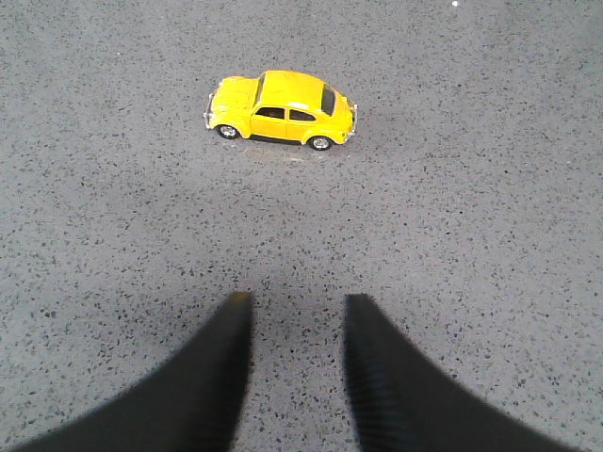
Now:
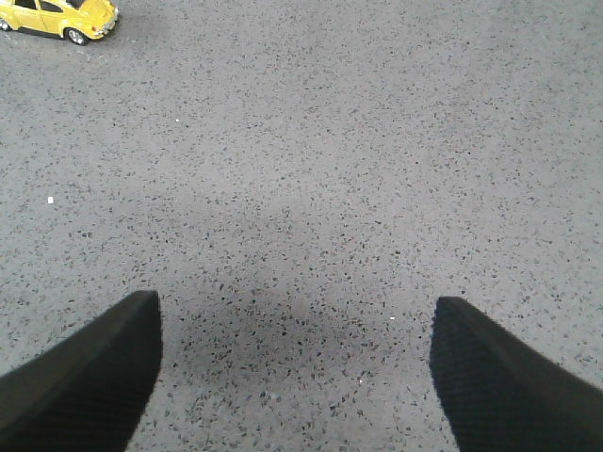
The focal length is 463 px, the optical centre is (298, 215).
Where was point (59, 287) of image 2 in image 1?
[19, 378]
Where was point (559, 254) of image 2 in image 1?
[556, 329]
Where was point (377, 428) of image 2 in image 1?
out of view
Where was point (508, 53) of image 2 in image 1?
[501, 97]
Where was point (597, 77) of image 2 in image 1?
[596, 123]
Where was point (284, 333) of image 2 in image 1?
[261, 429]
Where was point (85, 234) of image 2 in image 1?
[48, 315]
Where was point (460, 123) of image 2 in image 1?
[451, 178]
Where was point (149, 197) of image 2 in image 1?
[118, 269]
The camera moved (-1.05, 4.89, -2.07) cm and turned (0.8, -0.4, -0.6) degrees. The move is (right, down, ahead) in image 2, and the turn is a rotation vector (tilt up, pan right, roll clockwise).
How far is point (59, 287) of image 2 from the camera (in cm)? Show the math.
In image 1: (19, 378)
Lens distortion: small
With the camera's turn undone = (19, 378) rotated by (-0.8, 0.4, 0.6) degrees = (20, 382)
Disparity in y = 382 − 287 = 95 px
Pixels from centre = 382 − 215 = 167 px
Depth = (focal length × move down − pixels from centre × move ahead) ÷ disparity = (463 × 4.89 − 167 × (-2.07)) ÷ 95 = (2264.07 − (-345.69)) ÷ 95 = 2609.76 ÷ 95 = 27.5 cm
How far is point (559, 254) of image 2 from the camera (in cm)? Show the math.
In image 1: (556, 329)
Lens distortion: small
With the camera's turn undone = (556, 329) rotated by (-0.8, 0.4, 0.6) degrees = (560, 339)
Disparity in y = 339 − 254 = 85 px
Pixels from centre = 339 − 215 = 124 px
Depth = (focal length × move down − pixels from centre × move ahead) ÷ disparity = (463 × 4.89 − 124 × (-2.07)) ÷ 85 = (2264.07 − (-256.68)) ÷ 85 = 2520.75 ÷ 85 = 29.7 cm
